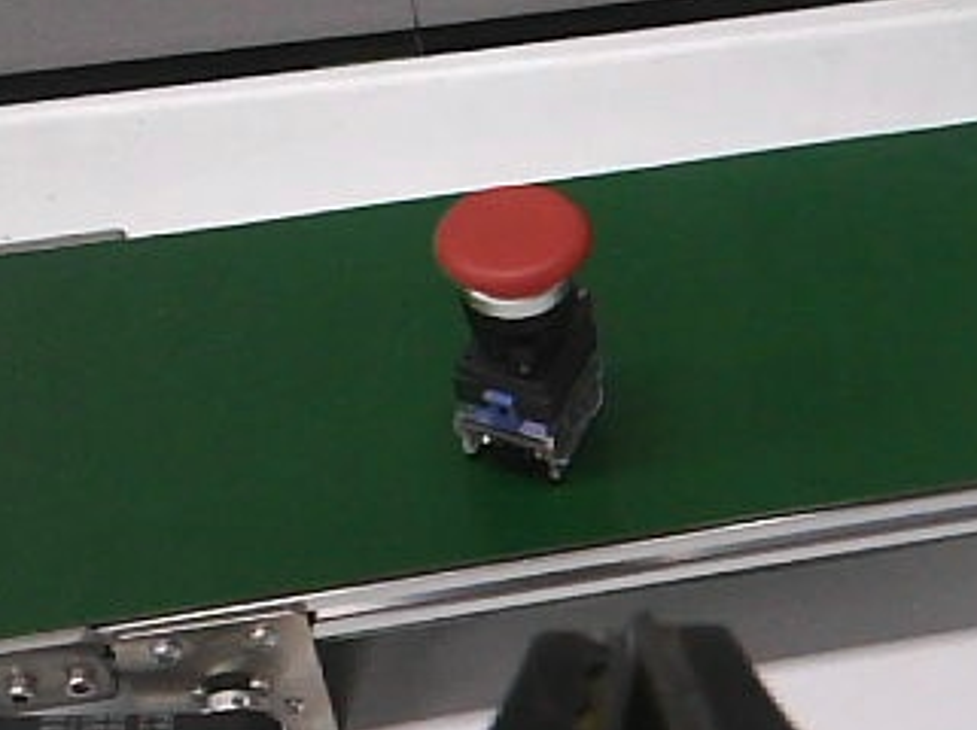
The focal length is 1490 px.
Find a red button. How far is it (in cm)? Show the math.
Location: (509, 241)
Opposite edges: (436, 241), (591, 241)
Span in the image = 591 - 436 = 155 px
True span ~ 3.7 cm
Distance from the camera = focal length * true span / span in the image = 1490 * 3.7 / 155 = 35.6 cm
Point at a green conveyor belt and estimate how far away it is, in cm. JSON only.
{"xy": [171, 421], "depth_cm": 42.5}
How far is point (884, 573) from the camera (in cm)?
46.4
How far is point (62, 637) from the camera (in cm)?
37.5
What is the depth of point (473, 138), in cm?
61.4
